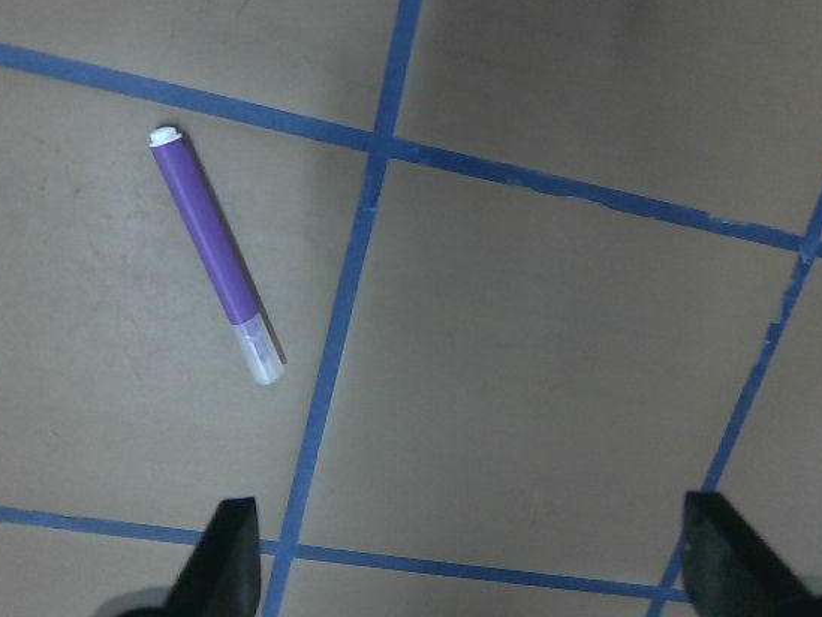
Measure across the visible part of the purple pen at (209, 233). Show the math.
True span ≈ 13.5 cm
Edge pixels: (162, 128), (275, 379)
Span in pixels = √((275 - 162)² + (379 - 128)²) = 275 px
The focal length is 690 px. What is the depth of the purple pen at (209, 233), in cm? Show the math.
Depth = focal length · true span / span in pixels = 690 · 13.5 / 275 = 33.9 cm
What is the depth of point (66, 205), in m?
0.32
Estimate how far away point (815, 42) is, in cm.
34.2
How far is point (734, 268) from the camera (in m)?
0.38
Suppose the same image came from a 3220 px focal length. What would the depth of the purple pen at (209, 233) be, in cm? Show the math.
Depth = focal length · true span / span in pixels = 3220 · 13.5 / 275 = 158.1 cm
